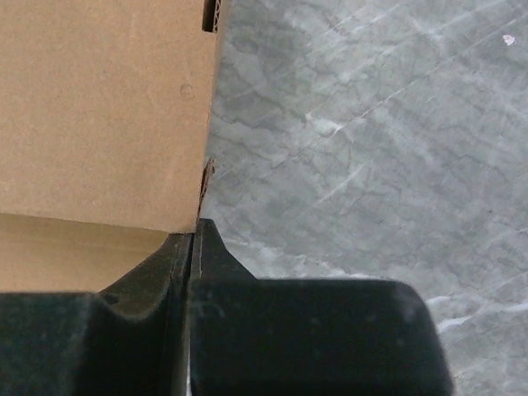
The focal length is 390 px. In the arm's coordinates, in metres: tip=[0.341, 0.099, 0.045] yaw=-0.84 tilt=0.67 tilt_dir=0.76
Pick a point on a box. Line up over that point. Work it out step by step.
Box: at (18, 76)
Where the gripper would land: (202, 202)
Error right in the image ≈ -0.050 m
Error up in the image ≈ 0.055 m
Image right, in the arm's axes = (cos(yaw), sin(yaw)) = (cos(-0.84), sin(-0.84)) = (0.667, -0.745)
Image up, in the arm's axes = (-sin(yaw), cos(yaw)) = (0.745, 0.667)
Move = error right × image right + error up × image up = -0.050 × (0.667, -0.745) + 0.055 × (0.745, 0.667) = (0.008, 0.074) m
Goal = tip + move = (0.341, 0.099) + (0.008, 0.074) = (0.349, 0.173) m
Distance to move = √(0.008² + 0.074²) = 0.074 m
Already lined up (within 0.02 m)? 0.074 ≥ 0.02, so no
